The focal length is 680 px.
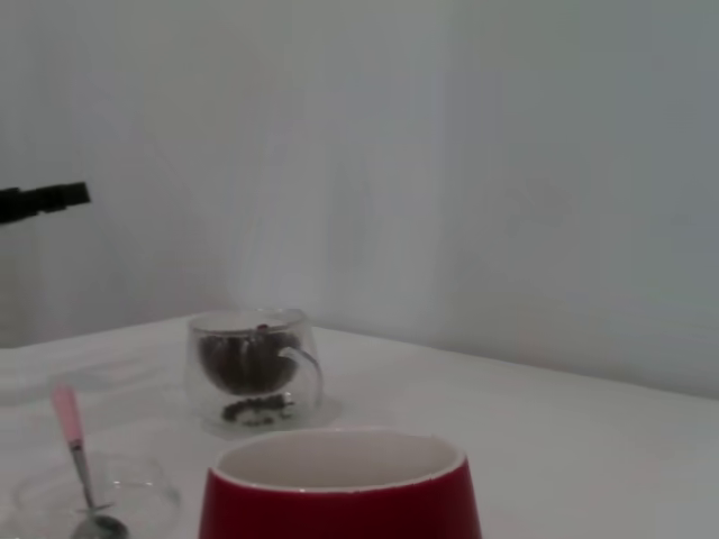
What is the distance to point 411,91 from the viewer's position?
64.7cm

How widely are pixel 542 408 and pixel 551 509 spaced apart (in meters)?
0.149

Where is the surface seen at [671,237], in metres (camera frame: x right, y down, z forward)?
(0.237, -0.026, 0.535)

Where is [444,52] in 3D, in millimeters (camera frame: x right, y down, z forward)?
(70, -199, 619)

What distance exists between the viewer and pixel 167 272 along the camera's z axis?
35.91 inches

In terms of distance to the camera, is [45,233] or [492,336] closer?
[492,336]

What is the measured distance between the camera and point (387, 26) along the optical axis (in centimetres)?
64.9

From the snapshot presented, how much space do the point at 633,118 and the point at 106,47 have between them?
683 mm

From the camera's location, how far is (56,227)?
1.051m

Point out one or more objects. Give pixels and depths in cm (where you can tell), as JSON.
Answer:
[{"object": "beans", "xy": [243, 359], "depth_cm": 46.9}, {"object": "spoon", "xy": [76, 459]}]

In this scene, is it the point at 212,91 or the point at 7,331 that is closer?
the point at 212,91

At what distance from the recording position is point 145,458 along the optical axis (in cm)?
44.7

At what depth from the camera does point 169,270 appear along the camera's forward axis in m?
0.910

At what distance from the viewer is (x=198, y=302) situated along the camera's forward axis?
2.912ft

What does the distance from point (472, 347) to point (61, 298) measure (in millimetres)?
719

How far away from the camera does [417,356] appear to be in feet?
2.158

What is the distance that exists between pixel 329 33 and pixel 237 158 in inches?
7.52
